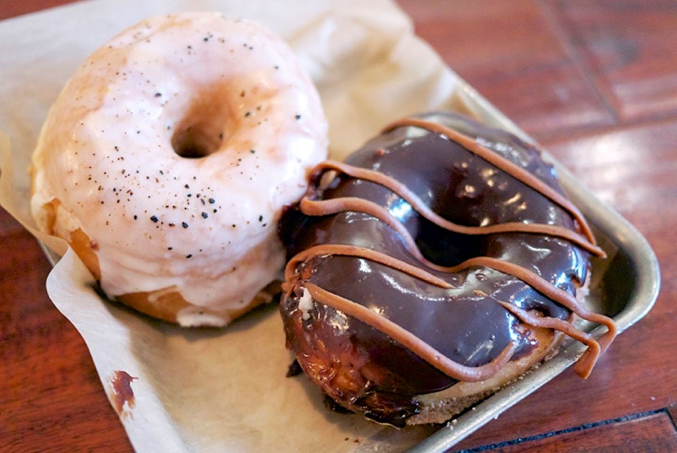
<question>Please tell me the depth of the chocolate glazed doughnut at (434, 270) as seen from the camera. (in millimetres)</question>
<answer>In this image, the depth of the chocolate glazed doughnut at (434, 270) is roughly 261 millimetres.</answer>
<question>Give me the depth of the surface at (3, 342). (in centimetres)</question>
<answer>The camera is separated from the surface at (3, 342) by 26.5 centimetres.</answer>
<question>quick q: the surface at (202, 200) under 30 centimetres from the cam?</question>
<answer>Yep.</answer>
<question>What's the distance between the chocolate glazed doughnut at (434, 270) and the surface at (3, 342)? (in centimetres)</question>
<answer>The vector from the chocolate glazed doughnut at (434, 270) to the surface at (3, 342) has a length of 13.1 centimetres.</answer>
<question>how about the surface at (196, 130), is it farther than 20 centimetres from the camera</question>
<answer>Yep.</answer>
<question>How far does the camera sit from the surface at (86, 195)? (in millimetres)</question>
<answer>The camera sees the surface at (86, 195) at a depth of 255 millimetres.</answer>
